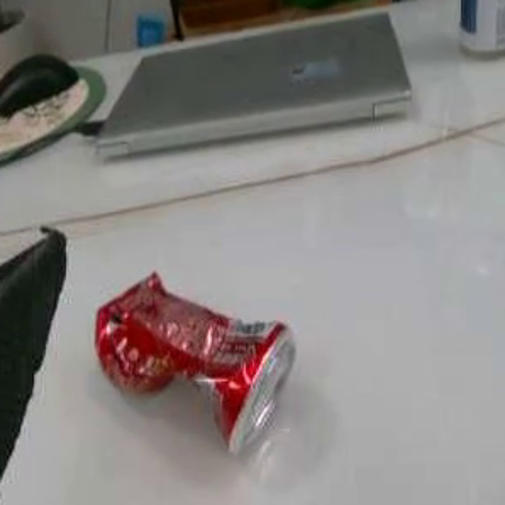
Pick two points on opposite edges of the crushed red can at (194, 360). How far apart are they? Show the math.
Actual size ≈ 11.4 cm
Edges: (96, 318), (276, 395)
Size in pixels = √((276 - 96)² + (395 - 318)²) = 196 px
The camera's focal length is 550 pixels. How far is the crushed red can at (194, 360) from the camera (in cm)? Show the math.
Depth = focal length × actual size / size in pixels = 550 × 11.4 / 196 = 32.0 cm
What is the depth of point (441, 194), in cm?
41.0
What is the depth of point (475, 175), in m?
0.417
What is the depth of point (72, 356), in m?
0.367
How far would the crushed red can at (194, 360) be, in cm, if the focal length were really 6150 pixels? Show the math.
Depth = focal length × actual size / size in pixels = 6150 × 11.4 / 196 = 357.7 cm
